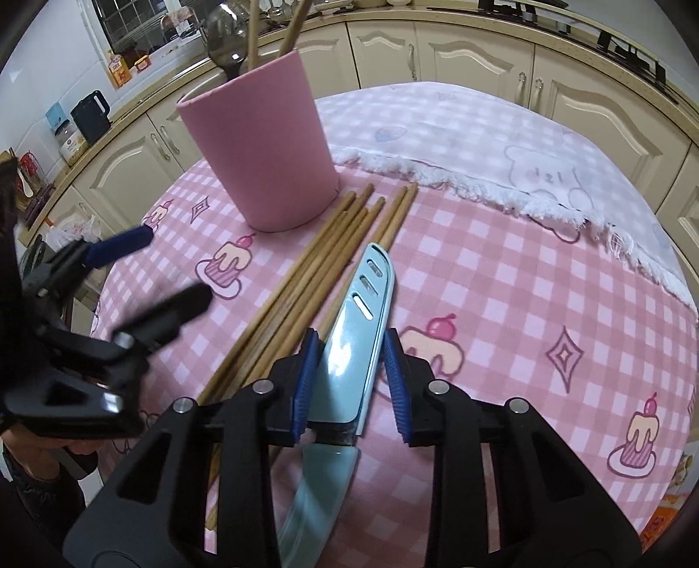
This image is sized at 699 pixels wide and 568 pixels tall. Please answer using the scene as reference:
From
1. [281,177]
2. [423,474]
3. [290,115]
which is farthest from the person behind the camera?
[281,177]

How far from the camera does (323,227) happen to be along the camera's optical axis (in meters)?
0.176

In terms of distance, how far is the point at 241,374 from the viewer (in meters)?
0.132

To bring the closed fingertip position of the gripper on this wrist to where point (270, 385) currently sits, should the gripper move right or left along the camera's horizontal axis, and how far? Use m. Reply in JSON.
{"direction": "left", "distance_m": 0.027}

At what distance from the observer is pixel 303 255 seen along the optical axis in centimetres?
16.7

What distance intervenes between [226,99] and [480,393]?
0.610 ft

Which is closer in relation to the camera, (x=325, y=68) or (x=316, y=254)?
(x=316, y=254)

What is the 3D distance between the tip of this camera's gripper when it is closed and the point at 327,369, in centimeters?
2.1

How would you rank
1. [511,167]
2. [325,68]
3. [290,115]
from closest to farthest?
[290,115] < [511,167] < [325,68]

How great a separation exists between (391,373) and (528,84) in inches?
28.05

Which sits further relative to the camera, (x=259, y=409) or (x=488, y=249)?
(x=488, y=249)

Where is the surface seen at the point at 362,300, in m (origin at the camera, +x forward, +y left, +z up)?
(0.133, -0.005, -0.015)

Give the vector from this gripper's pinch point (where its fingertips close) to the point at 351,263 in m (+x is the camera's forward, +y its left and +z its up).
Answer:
(0.031, 0.001, 0.040)

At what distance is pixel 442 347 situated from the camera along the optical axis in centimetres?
12.3

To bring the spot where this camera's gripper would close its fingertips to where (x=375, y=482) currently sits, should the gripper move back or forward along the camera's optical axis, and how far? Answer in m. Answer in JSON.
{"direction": "back", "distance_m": 0.036}

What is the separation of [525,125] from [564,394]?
25.2 centimetres

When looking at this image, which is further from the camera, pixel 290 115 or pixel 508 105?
pixel 508 105

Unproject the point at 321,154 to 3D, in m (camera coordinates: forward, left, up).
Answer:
(0.166, 0.020, 0.075)

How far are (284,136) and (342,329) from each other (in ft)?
0.353

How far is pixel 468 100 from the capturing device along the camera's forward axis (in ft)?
0.811

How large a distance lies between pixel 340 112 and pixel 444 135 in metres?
0.130

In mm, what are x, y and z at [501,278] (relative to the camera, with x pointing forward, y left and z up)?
(135, -84, -5)

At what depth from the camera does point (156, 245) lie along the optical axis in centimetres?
21.7

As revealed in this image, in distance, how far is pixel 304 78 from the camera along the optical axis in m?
0.126

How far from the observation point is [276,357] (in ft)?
0.437

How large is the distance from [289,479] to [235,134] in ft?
0.582

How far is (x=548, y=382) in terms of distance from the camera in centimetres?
9.8
